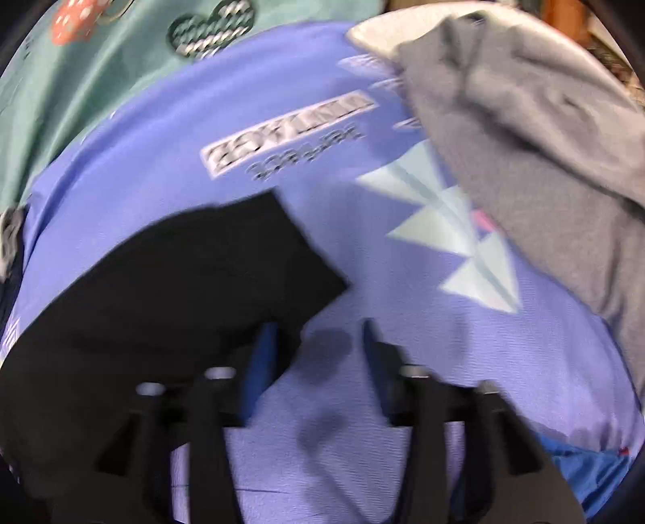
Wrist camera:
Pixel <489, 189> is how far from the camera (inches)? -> ~6.1 in
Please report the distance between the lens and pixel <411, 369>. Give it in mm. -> ~79 mm
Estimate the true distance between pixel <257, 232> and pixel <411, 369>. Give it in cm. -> ~11.9 cm
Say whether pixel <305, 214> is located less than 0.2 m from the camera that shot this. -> Yep
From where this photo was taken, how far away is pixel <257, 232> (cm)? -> ~15.4 cm
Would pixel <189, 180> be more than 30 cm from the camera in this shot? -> Nope
